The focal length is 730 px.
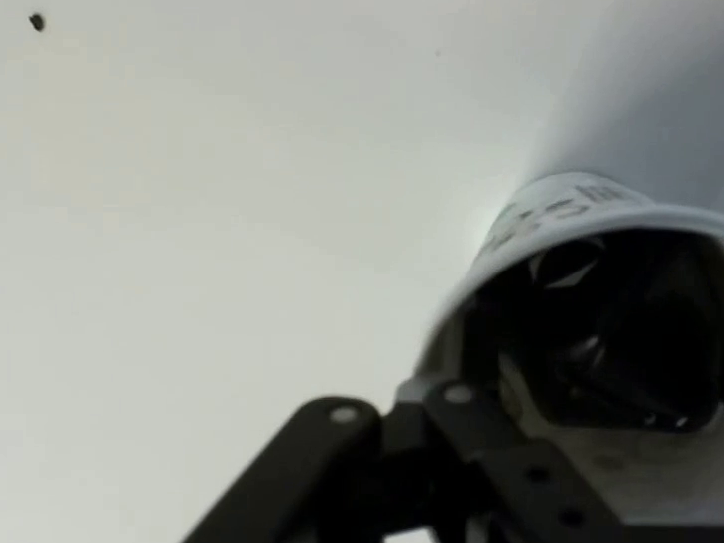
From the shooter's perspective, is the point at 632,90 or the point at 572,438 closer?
the point at 572,438

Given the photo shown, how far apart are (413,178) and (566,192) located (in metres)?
0.064

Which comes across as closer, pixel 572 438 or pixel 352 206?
pixel 572 438

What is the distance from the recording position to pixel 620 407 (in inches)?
7.01

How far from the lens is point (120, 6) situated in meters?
0.240

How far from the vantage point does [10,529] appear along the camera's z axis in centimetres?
30.9

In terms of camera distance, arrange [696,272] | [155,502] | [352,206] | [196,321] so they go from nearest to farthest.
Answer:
1. [696,272]
2. [352,206]
3. [196,321]
4. [155,502]

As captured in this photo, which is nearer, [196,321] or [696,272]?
[696,272]

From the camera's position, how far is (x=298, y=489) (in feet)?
0.330

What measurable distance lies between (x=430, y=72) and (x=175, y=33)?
0.263 ft

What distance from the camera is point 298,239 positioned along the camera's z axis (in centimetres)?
25.6

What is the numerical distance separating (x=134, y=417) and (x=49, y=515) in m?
0.057

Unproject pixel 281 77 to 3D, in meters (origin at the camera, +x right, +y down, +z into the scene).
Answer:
(-0.025, -0.062, 0.240)

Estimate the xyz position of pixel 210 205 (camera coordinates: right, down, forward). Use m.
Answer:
(-0.050, -0.022, 0.257)

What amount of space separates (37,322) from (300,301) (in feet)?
0.306

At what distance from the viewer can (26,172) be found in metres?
0.262

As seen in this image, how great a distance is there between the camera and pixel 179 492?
0.963ft

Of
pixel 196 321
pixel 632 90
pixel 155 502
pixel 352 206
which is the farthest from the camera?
pixel 155 502

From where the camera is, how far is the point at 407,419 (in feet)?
0.402

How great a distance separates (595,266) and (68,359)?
0.194m

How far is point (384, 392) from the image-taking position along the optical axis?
27.0cm

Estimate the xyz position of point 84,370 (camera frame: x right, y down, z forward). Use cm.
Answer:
(-9.8, 3.6, 28.2)

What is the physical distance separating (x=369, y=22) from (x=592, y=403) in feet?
0.442
